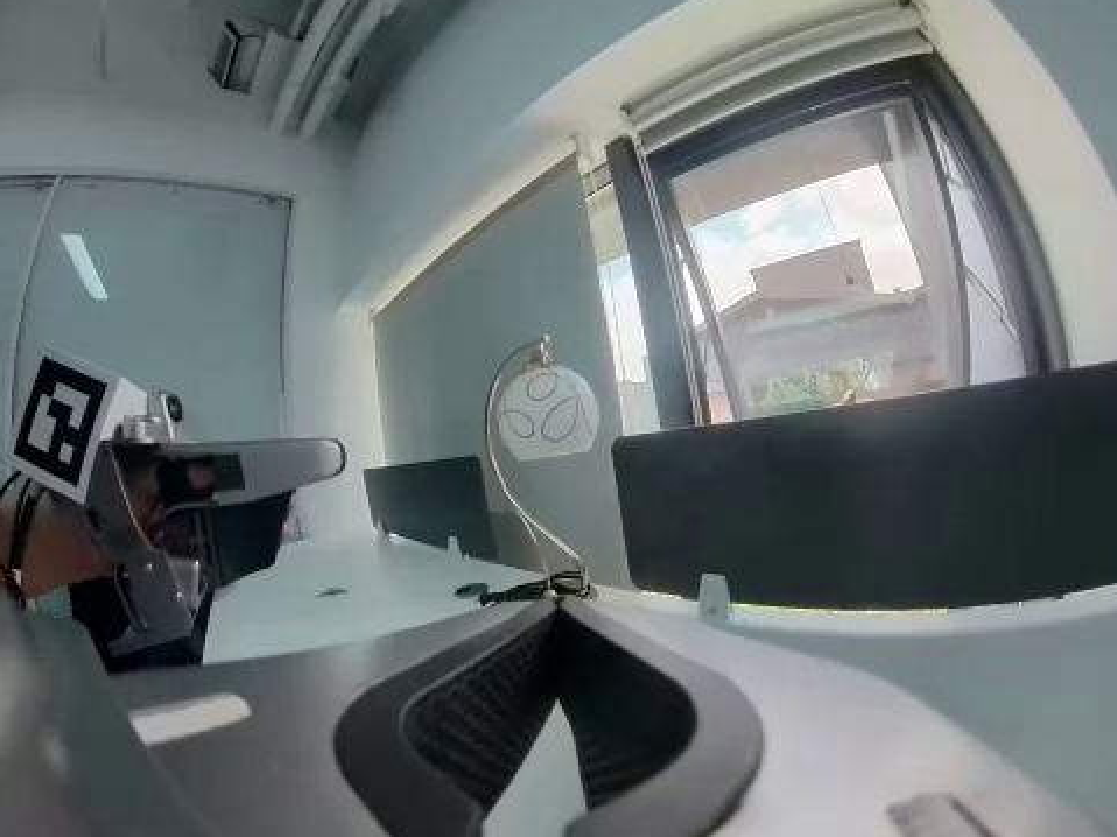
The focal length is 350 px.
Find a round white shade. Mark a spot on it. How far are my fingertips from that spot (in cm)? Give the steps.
Where the fingertips would meet: at (553, 590), depth ≈ 10.7 cm
Round white shade: at (546, 406), depth ≈ 40.5 cm
Ahead = object depth - fingertip depth = 40.5 - 10.7 = 29.8 cm
Right of the fingertips ≈ -2.6 cm
Down from the fingertips ≈ -7.4 cm
Distance = sqrt(ahead^2 + right^2 + down^2) = sqrt(29.8^2 + (-2.6)^2 + (-7.4)^2) = 30.8 cm
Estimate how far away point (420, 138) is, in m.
0.921
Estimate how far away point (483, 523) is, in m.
0.733
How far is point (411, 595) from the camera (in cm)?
61.5
